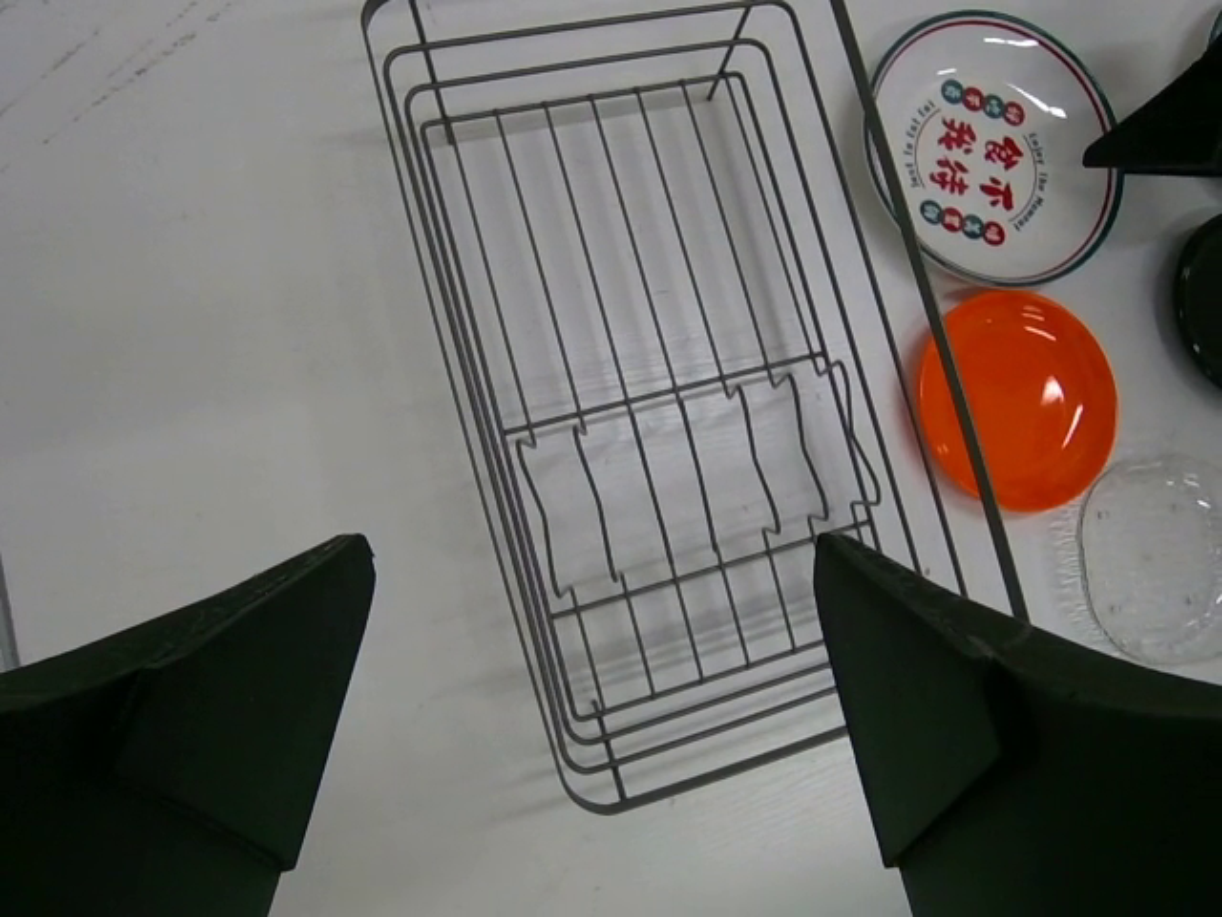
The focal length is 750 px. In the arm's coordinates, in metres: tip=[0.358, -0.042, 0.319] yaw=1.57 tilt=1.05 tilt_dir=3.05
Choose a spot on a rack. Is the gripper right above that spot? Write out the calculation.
Rack: pixel (684, 400)
Going straight down, the gripper lands at: (525, 573)
Error right in the image ≈ 0.098 m
Error up in the image ≈ 0.108 m
Image right, in the arm's axes = (cos(yaw), sin(yaw)) = (cos(1.57), sin(1.57)) = (0.001, 1.000)
Image up, in the arm's axes = (-sin(yaw), cos(yaw)) = (-1.000, 0.001)
Move = error right × image right + error up × image up = 0.098 × (0.001, 1.000) + 0.108 × (-1.000, 0.001) = (-0.108, 0.098) m
Target = tip + move = (0.358, -0.042) + (-0.108, 0.098) = (0.250, 0.056) m
Length of the move = √((-0.108)² + 0.098²) = 0.146 m
Lined up (within 0.02 m)? 0.146 ≥ 0.02, so no
